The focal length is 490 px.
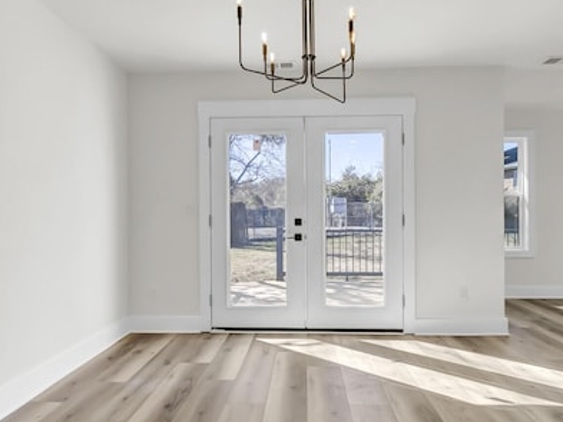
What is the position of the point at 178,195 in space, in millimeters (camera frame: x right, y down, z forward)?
(-1002, -145, 4773)

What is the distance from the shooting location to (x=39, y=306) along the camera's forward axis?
3128mm

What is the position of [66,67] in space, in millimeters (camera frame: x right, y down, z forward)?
(-1549, -1024, 3609)

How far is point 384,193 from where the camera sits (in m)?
4.68

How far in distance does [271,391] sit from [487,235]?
8.83 ft

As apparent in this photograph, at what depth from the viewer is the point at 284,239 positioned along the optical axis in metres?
4.73

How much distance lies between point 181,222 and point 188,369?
167cm

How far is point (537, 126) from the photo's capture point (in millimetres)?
6783

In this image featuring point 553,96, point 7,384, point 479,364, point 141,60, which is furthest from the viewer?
point 553,96

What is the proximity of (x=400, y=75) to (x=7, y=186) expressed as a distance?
3.48m

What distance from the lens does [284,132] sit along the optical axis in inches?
188

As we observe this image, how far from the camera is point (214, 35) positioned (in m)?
3.83

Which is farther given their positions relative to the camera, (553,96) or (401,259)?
(553,96)

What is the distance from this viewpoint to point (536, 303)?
622 centimetres

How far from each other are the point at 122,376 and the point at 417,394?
1.99 meters

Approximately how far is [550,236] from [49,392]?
635cm

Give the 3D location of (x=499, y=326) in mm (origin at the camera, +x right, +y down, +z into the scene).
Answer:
(2043, 1094, 4521)

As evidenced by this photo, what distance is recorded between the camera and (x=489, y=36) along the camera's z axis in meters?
3.91

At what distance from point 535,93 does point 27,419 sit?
19.7ft

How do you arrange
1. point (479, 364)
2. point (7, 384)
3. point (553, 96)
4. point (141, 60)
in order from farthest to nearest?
point (553, 96)
point (141, 60)
point (479, 364)
point (7, 384)

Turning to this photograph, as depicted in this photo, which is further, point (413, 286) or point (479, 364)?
point (413, 286)

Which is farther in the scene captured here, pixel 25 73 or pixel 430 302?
pixel 430 302

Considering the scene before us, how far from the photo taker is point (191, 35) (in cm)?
383
